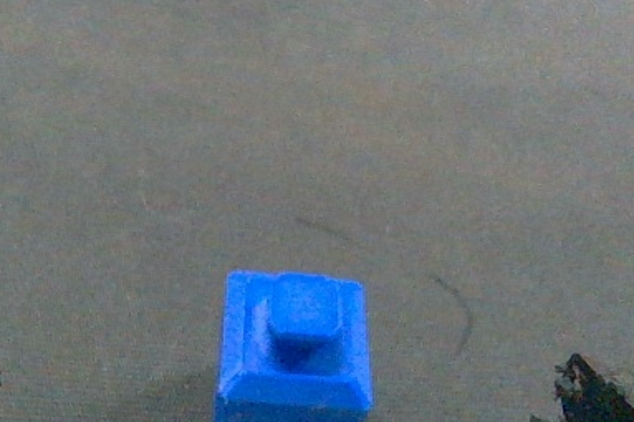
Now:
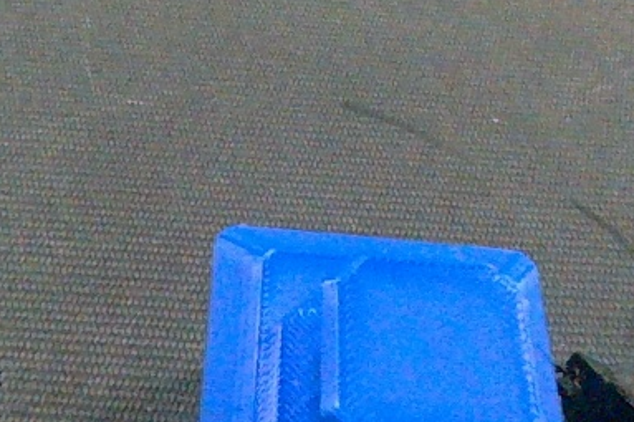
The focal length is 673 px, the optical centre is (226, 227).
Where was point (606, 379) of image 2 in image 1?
on the gripper
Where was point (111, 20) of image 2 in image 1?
[156, 170]
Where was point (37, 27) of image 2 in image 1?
[111, 174]
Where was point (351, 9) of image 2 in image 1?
[303, 162]
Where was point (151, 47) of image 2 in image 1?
[181, 186]
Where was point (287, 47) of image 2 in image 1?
[263, 186]
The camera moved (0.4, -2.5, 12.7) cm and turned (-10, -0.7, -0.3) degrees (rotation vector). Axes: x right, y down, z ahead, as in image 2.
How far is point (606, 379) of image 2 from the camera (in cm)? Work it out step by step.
Same point in image 1: it moves with the camera, so can't triangulate
Depth ≈ 8.9 cm
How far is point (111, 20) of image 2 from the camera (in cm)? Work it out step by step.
Same point in image 1: (156, 170)
Lens distortion: small
Corrected for the turn = (156, 170) rotated by (10, 0.7, 0.3) degrees = (163, 48)
Parallax in x = 163 − 111 = 52 px
Pixels from centre = 163 − 226 = -63 px
Depth = (focal length × move right − pixels from centre × move ahead) / parallax = (673 × 0.4 − (-63) × 12.7) / 52 = (269.2 − (-800.1)) / 52 = 1069.3 / 52 = 20.6 cm
